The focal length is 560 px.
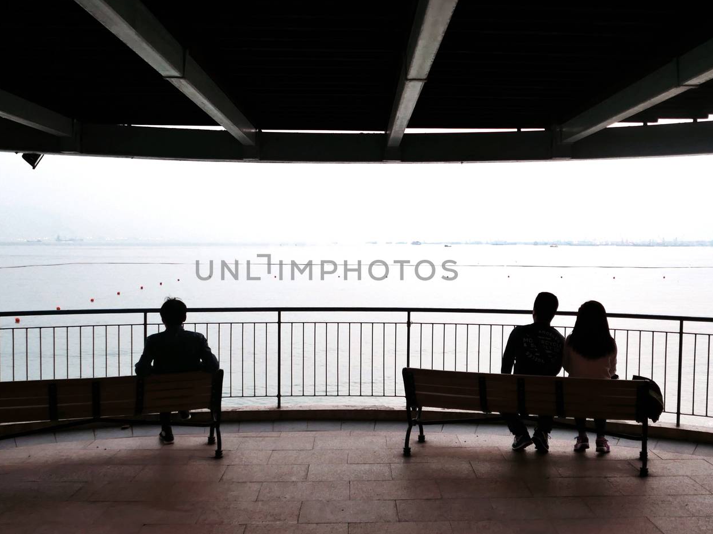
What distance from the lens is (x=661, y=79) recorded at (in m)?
5.56

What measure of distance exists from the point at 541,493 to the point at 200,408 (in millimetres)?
3088

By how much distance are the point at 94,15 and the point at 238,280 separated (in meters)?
49.7

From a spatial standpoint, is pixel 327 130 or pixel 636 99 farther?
pixel 327 130

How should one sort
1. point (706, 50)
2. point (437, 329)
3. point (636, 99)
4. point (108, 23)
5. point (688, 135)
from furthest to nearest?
point (437, 329)
point (688, 135)
point (636, 99)
point (706, 50)
point (108, 23)

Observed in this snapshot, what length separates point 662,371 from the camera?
16.6 m

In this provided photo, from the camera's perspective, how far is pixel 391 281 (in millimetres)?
52898

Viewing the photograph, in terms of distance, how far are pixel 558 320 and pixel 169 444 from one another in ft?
63.9

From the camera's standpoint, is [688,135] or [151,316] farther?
[151,316]

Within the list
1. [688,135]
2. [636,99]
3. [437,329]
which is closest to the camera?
[636,99]

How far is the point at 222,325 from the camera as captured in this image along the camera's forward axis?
25.5 m

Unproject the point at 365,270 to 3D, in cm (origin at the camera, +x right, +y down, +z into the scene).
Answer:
(104, 51, 7055)

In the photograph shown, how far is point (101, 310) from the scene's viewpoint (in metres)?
6.20

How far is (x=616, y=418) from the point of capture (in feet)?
16.5

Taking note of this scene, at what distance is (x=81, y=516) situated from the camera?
13.3ft

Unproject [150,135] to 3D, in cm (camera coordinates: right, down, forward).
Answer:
(-316, -201, 840)

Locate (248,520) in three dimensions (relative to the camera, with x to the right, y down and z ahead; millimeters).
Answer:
(-797, 1866, 4088)

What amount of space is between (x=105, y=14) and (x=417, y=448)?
15.4ft

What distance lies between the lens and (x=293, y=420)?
6668 mm

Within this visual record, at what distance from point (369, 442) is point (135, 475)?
7.64 ft

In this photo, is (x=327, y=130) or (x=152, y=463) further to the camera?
(x=327, y=130)

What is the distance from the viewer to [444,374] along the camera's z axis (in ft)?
17.7

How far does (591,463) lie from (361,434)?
7.48 ft
